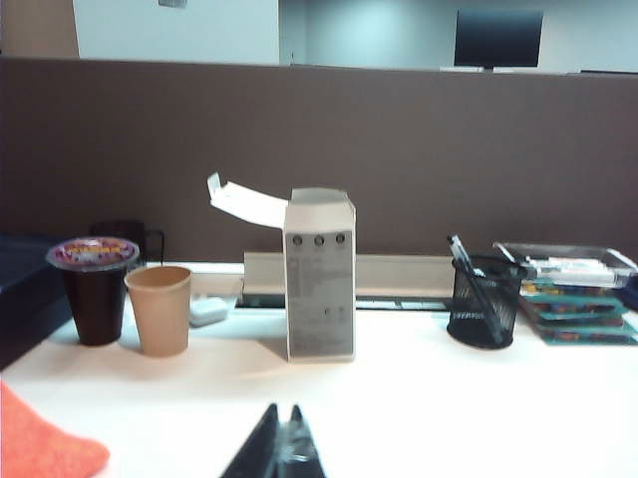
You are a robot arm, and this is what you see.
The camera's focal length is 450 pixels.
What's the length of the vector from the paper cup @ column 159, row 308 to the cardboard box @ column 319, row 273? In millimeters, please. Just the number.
184
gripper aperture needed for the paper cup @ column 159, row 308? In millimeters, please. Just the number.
59
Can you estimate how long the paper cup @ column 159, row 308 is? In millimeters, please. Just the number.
106
